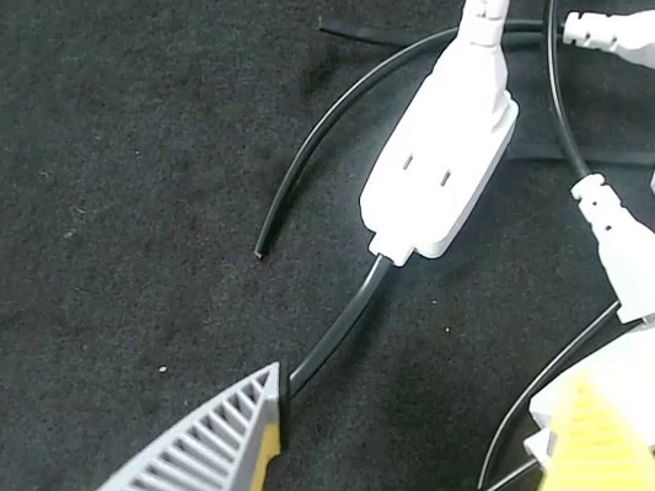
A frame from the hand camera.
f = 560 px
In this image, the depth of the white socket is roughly 16cm.
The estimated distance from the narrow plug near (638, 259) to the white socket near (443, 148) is 6cm.
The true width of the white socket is 3cm.
